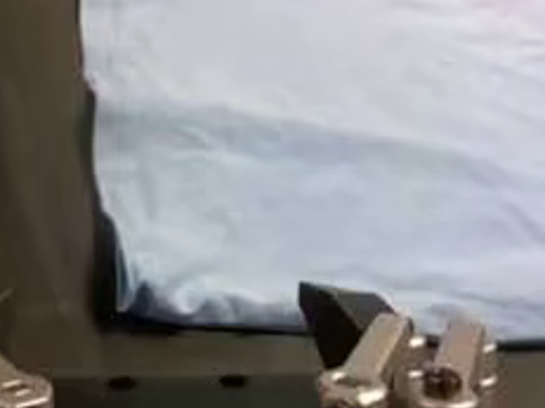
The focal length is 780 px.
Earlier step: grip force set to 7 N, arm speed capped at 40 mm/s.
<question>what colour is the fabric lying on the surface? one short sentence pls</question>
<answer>The fabric is a pale blue-white.</answer>
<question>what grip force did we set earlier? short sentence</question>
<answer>The grip force was set to 7 N.</answer>
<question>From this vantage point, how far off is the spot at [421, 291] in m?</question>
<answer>0.333 meters</answer>
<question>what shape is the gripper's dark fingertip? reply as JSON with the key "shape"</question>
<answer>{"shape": "wedge"}</answer>
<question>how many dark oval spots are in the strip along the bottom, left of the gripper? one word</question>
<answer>Two</answer>
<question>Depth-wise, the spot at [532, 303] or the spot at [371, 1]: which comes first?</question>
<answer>the spot at [532, 303]</answer>
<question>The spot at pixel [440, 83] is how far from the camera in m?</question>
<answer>0.451 meters</answer>
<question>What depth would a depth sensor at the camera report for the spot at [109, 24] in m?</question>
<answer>0.390 meters</answer>
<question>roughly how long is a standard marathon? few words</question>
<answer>About 42.2 km</answer>
